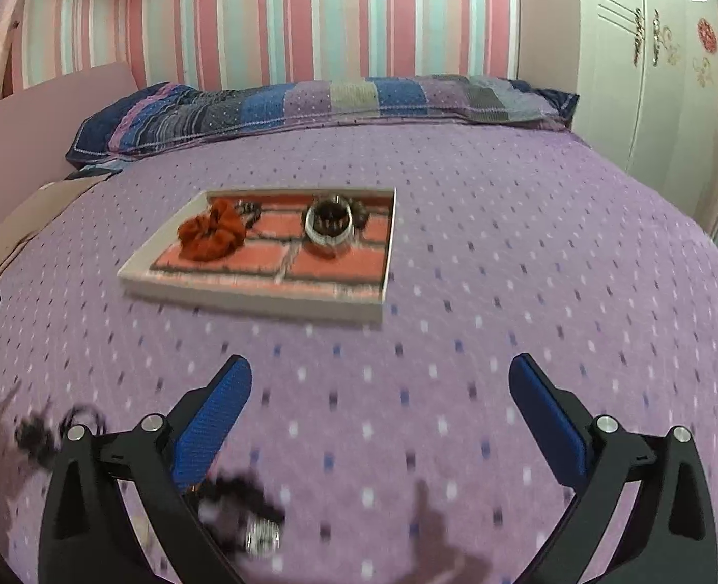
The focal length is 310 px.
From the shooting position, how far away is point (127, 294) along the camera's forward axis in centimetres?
33.6

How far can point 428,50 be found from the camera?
125.3 cm

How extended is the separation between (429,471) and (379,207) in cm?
37.3

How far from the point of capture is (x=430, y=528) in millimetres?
149

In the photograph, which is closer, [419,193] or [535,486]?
[535,486]

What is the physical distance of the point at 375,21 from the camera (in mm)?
1161

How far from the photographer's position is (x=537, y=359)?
0.789ft

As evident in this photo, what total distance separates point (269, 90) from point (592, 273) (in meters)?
1.264

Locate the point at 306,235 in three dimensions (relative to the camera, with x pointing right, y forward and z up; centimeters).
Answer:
(-7.1, 41.3, 7.4)

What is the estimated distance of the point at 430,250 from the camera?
14.89 inches

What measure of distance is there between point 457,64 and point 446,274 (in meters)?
1.574

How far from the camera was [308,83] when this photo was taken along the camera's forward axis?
1140mm

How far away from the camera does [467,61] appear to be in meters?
1.275

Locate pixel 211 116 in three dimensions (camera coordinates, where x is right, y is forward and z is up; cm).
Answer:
(-55.7, 94.0, 63.4)

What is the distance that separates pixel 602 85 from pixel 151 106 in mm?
2029

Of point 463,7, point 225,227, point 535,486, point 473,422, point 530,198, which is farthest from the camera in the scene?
point 463,7

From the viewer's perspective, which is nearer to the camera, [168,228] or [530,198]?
[168,228]
